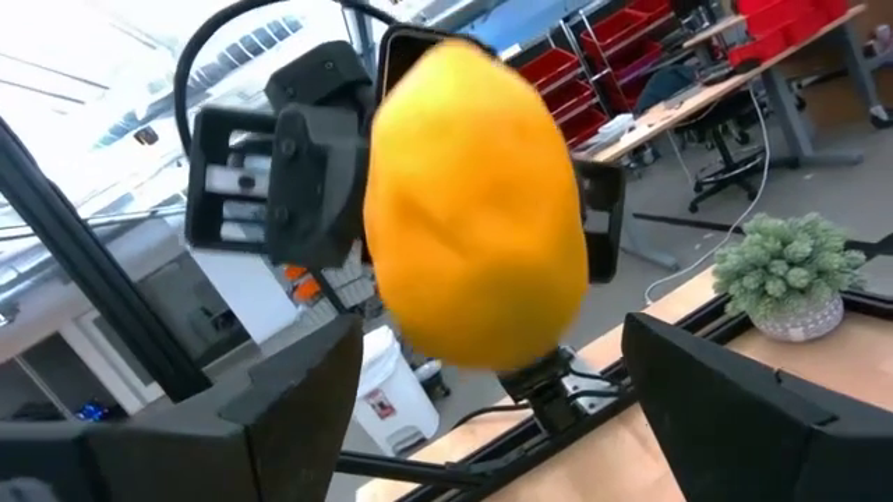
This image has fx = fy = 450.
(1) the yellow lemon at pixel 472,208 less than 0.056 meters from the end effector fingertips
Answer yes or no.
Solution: yes
